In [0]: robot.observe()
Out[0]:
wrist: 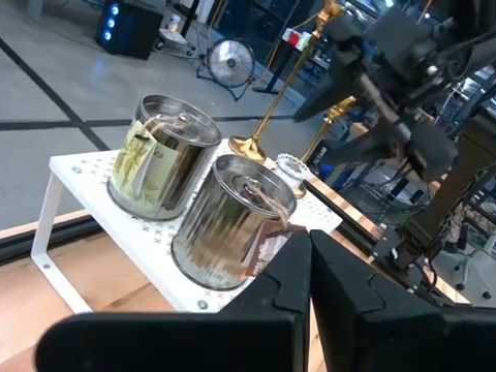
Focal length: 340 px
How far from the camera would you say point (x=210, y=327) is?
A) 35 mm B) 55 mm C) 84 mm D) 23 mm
A
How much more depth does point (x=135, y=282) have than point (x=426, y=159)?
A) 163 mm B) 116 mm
A
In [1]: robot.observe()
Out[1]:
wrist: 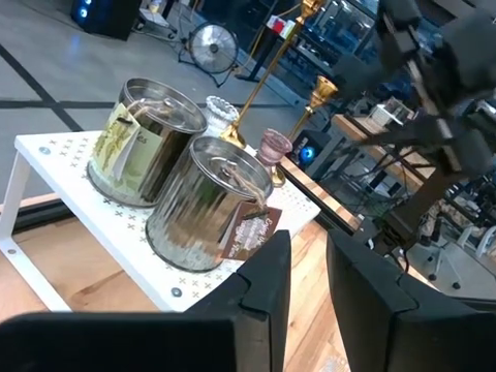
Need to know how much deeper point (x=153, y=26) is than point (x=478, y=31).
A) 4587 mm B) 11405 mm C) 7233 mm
A
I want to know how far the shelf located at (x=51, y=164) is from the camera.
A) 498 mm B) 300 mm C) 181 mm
B
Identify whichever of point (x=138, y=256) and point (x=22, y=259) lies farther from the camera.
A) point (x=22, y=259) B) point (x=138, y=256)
A
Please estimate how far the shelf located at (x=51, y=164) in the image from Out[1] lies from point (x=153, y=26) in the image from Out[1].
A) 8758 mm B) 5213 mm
B
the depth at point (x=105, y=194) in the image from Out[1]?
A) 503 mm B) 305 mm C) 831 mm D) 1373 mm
B
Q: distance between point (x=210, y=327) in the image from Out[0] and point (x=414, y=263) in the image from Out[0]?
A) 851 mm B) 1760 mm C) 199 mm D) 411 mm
A
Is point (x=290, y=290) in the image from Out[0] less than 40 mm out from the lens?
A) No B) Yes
A
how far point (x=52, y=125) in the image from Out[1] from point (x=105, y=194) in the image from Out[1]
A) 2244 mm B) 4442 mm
A
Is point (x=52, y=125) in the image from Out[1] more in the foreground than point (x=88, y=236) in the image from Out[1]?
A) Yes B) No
B
